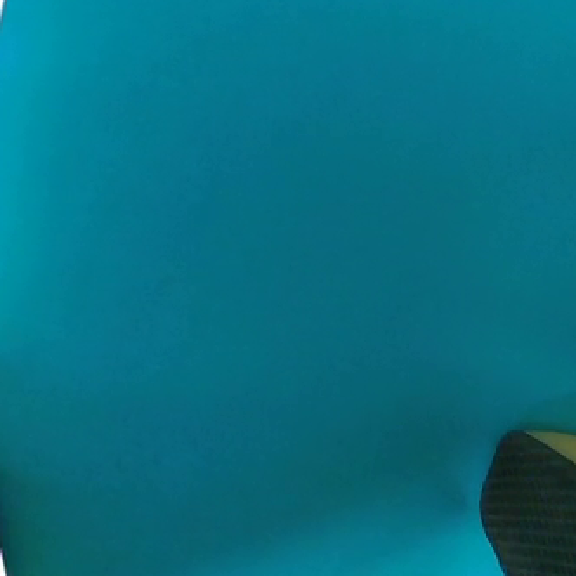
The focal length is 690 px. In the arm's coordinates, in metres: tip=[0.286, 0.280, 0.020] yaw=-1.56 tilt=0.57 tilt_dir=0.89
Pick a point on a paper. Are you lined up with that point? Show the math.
Paper: pixel (382, 134)
Spot straight below the gripper: (275, 445)
Error right in the image ≈ 0.014 m
Error up in the image ≈ 0.044 m
Image right, in the arm's axes = (cos(yaw), sin(yaw)) = (cos(-1.56), sin(-1.56)) = (0.011, -1.000)
Image up, in the arm's axes = (-sin(yaw), cos(yaw)) = (1.000, 0.011)
Move = error right * image right + error up * image up = 0.014 * (0.011, -1.000) + 0.044 * (1.000, 0.011) = (0.044, -0.014) m
New position = tip + move = (0.286, 0.280) + (0.044, -0.014) = (0.330, 0.266) m
Length of the move = sqrt(0.044^2 + (-0.014)^2) = 0.046 m
Lined up (within 0.02 m)? 0.046 >= 0.02, so no
